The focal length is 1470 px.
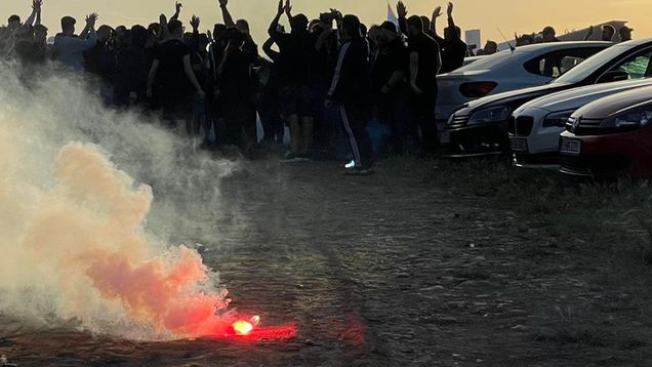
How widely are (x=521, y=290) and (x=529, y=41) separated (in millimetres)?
18984

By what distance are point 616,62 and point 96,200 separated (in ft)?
32.7

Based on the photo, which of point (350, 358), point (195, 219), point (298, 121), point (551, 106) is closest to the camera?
point (350, 358)

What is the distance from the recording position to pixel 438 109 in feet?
65.6

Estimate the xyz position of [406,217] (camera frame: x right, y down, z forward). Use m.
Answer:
(0.71, 0.30, 12.98)

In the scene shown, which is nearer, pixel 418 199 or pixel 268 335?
pixel 268 335

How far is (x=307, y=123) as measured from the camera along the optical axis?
69.6 feet

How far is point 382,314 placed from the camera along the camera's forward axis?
26.6 ft

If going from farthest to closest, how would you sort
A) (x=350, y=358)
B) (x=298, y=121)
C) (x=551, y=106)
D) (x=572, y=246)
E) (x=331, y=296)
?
(x=298, y=121) > (x=551, y=106) > (x=572, y=246) > (x=331, y=296) > (x=350, y=358)

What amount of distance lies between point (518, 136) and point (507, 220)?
3480mm

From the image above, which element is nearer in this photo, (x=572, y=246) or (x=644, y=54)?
(x=572, y=246)

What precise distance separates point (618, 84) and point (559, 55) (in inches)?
162

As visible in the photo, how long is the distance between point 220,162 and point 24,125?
695cm

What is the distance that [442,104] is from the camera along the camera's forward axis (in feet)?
65.6

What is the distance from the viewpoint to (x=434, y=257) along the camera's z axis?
10424 millimetres

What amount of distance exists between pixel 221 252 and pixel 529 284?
2470mm

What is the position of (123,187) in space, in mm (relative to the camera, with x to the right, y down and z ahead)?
(-1207, 23, 8702)

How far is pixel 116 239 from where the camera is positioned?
326 inches

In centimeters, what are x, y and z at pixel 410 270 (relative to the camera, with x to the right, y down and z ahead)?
(56, 58, 984)

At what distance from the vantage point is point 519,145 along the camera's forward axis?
1584cm

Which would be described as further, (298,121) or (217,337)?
(298,121)

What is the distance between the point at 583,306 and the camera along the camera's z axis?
8468 millimetres

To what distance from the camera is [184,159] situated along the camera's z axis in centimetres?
2128
